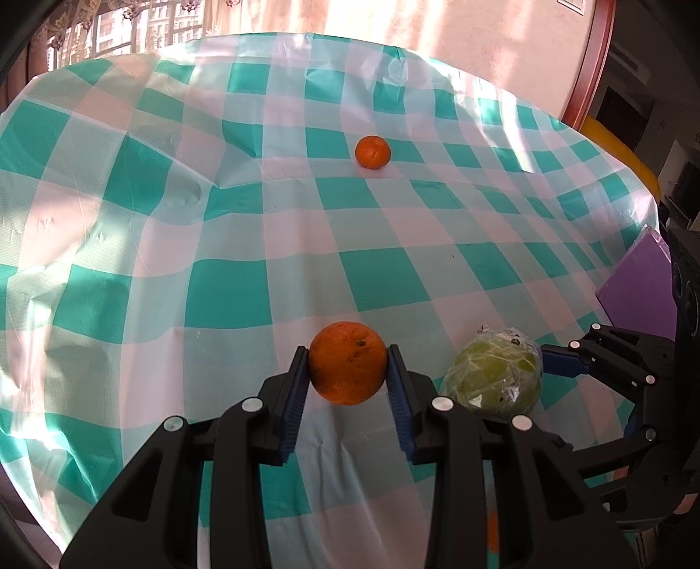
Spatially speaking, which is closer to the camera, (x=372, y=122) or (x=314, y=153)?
(x=314, y=153)

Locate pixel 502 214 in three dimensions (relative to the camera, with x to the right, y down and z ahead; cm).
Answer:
(19.9, -9.5, 30.0)

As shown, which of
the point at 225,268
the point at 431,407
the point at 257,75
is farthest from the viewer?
the point at 257,75

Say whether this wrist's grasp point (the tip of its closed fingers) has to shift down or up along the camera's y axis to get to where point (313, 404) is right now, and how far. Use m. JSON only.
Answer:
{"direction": "down", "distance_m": 0.027}

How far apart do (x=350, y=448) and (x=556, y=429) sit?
0.154 metres

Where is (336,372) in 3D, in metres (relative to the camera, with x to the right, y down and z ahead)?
(-0.005, 0.033, 0.102)

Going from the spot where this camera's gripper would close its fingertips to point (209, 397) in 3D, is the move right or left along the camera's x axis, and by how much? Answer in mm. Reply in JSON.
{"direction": "left", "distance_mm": 73}

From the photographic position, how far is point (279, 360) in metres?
0.146

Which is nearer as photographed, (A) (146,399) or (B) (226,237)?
(A) (146,399)

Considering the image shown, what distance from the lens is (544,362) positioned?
13.3 centimetres

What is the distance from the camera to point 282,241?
0.205 m

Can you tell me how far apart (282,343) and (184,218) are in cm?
15.2

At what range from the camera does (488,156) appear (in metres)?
0.387

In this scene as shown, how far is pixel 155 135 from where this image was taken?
156 millimetres

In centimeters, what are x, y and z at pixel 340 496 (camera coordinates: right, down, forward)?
(-0.4, 10.3, 10.4)

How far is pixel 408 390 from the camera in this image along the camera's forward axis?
0.085 metres

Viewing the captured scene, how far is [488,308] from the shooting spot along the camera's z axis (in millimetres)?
195

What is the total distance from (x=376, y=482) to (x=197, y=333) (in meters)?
0.130

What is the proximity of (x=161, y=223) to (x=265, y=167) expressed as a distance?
13.8 centimetres

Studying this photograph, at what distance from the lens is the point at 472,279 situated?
0.697 feet

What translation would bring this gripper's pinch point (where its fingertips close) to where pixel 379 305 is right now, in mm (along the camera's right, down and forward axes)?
(21, -23, 51)

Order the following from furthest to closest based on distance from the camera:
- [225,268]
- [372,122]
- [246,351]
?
[372,122] → [225,268] → [246,351]

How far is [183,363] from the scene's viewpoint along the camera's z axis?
12.4 cm

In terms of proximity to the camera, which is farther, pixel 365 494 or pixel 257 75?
pixel 257 75

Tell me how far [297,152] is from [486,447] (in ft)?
1.106

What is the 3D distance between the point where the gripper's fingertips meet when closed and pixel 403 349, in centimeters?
4.7

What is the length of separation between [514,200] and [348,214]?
276mm
